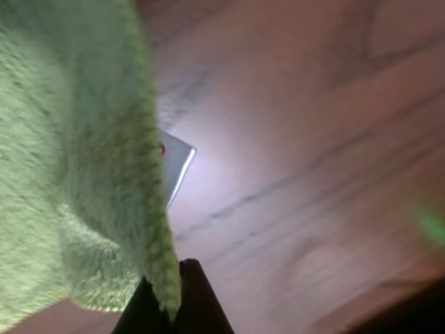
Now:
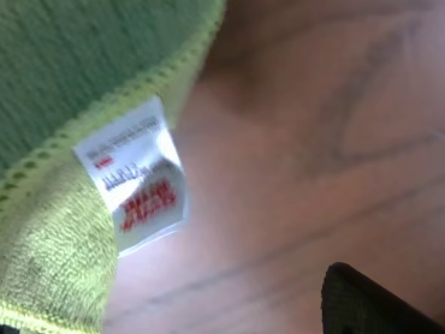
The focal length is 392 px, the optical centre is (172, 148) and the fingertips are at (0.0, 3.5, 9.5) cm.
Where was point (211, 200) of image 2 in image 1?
[245, 119]
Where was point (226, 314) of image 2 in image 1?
[285, 221]
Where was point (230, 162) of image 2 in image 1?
[258, 82]
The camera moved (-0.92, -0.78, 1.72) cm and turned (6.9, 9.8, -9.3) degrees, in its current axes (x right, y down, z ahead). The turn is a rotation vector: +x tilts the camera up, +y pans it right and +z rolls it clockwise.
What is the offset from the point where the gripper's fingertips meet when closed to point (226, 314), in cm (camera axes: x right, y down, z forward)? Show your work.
In image 1: (285, 221)
Lens distortion: small
Without the rotation = (285, 221) rotated by (-6.9, -9.8, 9.3) degrees = (201, 280)
Disparity in y = 280 - 314 = -34 px
Pixels from centre = 280 - 148 = 132 px
Depth = (focal length * move down - pixels from centre * move ahead) / disparity = (392 * (-0.78) - 132 * 1.72) / (-34) = (-305.76 - 227.04) / (-34) = -532.8 / (-34) = 15.7 cm
Right of the camera = (x - centre x) * depth / focal length = (226 - 172) * 15.7 / 392 = 2.2 cm
Down from the camera = (y - centre y) * depth / focal length = (314 - 148) * 15.7 / 392 = 6.6 cm
Offset = (right, down, depth) - fingertips = (2.2, 6.6, 15.7) - (0.0, 3.5, 9.5) = (2.2, 3.1, 6.2) cm
Would the fingertips close on that exact spot? no
